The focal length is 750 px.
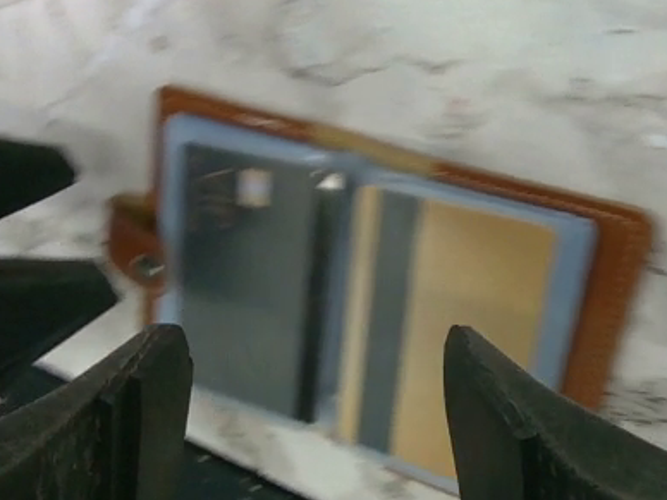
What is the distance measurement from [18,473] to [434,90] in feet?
0.508

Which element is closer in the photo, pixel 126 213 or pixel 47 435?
pixel 47 435

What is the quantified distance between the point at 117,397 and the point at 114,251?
16.7cm

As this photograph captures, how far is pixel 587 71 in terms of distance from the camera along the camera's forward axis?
0.182 metres

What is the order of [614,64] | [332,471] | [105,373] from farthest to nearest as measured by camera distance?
1. [332,471]
2. [614,64]
3. [105,373]

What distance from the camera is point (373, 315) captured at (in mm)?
218

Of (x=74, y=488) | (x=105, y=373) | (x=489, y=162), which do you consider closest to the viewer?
(x=74, y=488)

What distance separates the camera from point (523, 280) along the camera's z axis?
196mm

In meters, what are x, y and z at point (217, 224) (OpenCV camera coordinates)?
(-0.036, -0.008, 0.236)

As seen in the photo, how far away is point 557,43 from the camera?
184mm

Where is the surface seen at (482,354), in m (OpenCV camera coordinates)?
(0.024, 0.017, 0.120)

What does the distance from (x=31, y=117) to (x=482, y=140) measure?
6.95 inches

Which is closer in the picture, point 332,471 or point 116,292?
point 116,292

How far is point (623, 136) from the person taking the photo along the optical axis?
0.598 ft

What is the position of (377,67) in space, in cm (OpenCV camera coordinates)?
(1.2, -5.1, 20.9)

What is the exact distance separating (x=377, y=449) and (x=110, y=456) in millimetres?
146

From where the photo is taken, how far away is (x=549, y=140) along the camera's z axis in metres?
0.192

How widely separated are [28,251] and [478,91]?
0.657 feet

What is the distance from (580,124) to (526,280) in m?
0.042

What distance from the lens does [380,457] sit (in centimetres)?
23.4

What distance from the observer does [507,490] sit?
8.8cm

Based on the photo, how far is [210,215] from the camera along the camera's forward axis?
236mm

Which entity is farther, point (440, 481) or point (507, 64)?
point (440, 481)
